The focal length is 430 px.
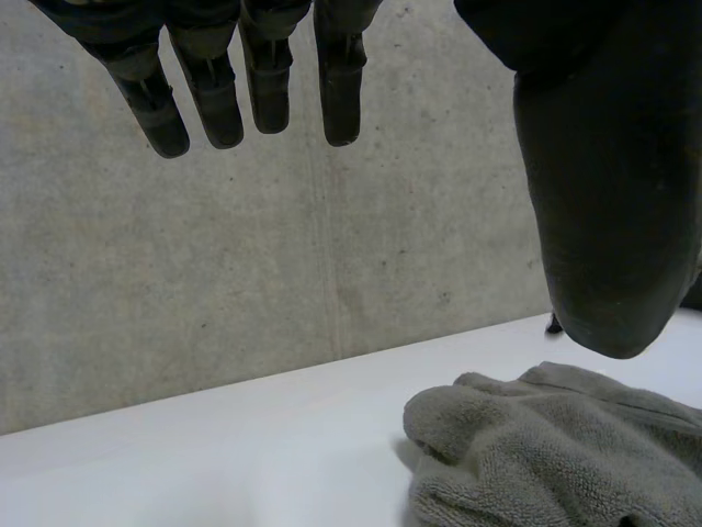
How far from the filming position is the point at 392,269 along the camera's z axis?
757mm

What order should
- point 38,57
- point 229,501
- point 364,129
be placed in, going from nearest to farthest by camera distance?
point 229,501, point 38,57, point 364,129

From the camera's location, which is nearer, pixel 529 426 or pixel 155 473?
pixel 529 426

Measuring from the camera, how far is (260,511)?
1.191ft

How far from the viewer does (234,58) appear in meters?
0.641

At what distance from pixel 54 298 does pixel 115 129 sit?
0.826 feet

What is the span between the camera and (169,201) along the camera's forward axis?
2.072ft

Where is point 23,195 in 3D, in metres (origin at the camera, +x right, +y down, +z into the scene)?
(-0.442, -0.096, 0.574)

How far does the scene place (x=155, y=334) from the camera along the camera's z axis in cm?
64.2

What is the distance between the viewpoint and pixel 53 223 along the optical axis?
0.587m

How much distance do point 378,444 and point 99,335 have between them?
0.436m

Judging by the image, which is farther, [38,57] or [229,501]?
[38,57]

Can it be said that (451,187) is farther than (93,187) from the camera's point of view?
Yes

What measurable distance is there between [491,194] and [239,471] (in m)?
0.634

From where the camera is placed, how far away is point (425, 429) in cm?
38.8

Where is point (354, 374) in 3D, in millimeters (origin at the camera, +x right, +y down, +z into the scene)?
(4, 165, 661)

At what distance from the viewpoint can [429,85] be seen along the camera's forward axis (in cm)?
74.8

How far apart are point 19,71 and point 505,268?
2.701 ft

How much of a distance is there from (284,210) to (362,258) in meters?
0.155

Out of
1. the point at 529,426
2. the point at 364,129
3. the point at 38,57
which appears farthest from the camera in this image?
the point at 364,129

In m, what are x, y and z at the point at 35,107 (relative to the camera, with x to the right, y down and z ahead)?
(-0.421, -0.213, 0.567)

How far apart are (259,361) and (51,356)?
11.49 inches

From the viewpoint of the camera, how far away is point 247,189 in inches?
26.22
